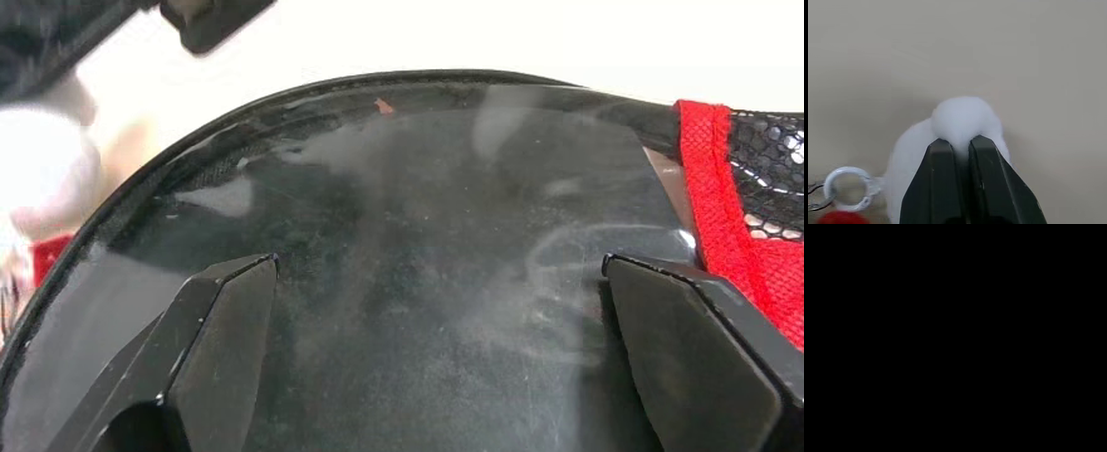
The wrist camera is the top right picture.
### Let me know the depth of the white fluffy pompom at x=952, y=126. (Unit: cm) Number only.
8.9

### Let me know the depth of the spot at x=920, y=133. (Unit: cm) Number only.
10.4

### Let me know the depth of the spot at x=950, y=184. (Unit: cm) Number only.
6.6

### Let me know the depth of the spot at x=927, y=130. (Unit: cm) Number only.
10.2

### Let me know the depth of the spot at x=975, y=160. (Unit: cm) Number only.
7.4

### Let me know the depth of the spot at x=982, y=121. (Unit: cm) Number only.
9.4

